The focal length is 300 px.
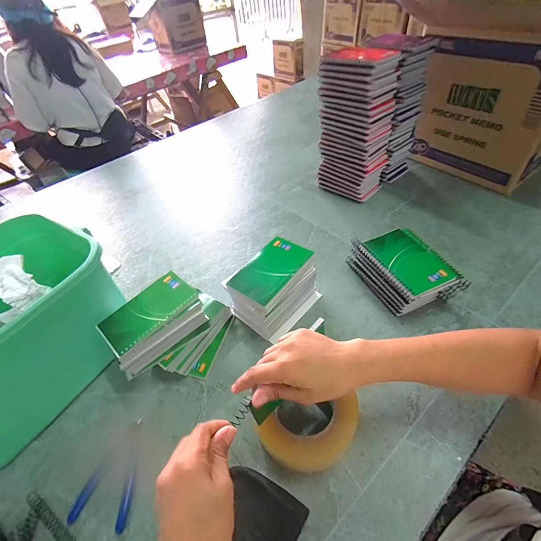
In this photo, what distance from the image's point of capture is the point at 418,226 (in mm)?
641

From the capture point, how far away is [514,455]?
1051 mm

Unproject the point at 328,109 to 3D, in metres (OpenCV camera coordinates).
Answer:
(0.125, -0.350, 0.641)

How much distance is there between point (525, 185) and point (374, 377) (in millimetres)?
796

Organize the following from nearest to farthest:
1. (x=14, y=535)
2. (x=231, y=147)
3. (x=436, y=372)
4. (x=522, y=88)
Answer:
1. (x=436, y=372)
2. (x=14, y=535)
3. (x=522, y=88)
4. (x=231, y=147)

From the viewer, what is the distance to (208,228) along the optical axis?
72.3 centimetres

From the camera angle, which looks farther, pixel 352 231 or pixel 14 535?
pixel 352 231

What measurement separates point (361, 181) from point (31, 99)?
166.8cm

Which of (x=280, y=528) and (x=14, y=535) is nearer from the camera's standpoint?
(x=280, y=528)

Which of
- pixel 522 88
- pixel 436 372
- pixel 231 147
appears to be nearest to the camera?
pixel 436 372

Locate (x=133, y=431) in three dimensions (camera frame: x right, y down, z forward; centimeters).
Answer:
(-19.5, 23.0, 42.1)

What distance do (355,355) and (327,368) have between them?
0.034 meters

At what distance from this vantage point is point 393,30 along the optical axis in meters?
2.126

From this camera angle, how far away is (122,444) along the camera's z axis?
1.353 ft

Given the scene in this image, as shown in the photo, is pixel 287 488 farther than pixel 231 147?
No

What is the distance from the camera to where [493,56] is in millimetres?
565

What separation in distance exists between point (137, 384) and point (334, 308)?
1.142ft

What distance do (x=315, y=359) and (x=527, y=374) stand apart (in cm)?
22.5

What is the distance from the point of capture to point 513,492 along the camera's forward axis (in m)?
0.451

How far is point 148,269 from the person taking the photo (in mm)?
657

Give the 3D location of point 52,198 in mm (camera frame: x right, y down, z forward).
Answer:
(-720, -236, 974)

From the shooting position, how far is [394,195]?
730 mm

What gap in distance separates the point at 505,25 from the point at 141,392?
88.9 cm
